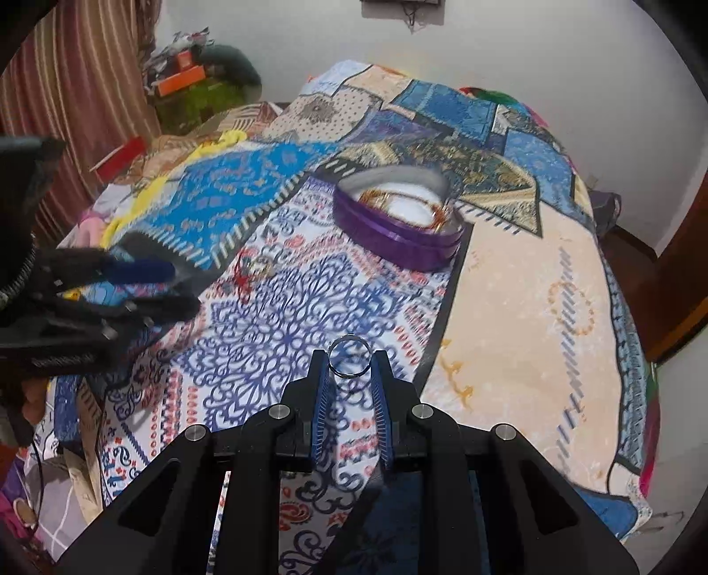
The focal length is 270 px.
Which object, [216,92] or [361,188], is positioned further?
[216,92]

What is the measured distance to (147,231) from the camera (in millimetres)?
225

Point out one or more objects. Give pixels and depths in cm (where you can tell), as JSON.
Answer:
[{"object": "purple tin", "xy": [398, 230], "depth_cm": 17.1}, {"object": "plain silver ring", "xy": [351, 355]}, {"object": "gold ring", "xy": [261, 265]}]

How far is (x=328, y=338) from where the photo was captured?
0.501 feet

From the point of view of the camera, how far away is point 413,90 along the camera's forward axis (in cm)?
59.1

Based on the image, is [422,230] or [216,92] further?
[216,92]

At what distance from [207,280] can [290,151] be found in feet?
0.732

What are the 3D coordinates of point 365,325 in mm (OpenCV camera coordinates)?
(12, 19, 154)

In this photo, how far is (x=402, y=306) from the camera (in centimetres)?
15.8

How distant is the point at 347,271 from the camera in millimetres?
180

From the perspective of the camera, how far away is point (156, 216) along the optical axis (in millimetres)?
240

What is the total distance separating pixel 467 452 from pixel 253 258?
0.654 ft

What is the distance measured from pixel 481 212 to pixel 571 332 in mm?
141

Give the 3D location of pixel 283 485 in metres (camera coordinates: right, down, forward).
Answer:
(-0.026, 0.084, 0.095)

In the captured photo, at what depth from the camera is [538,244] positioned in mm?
209

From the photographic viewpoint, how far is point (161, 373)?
0.445 feet

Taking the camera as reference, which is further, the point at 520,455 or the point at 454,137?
the point at 454,137

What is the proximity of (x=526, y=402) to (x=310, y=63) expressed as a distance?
173.9 cm
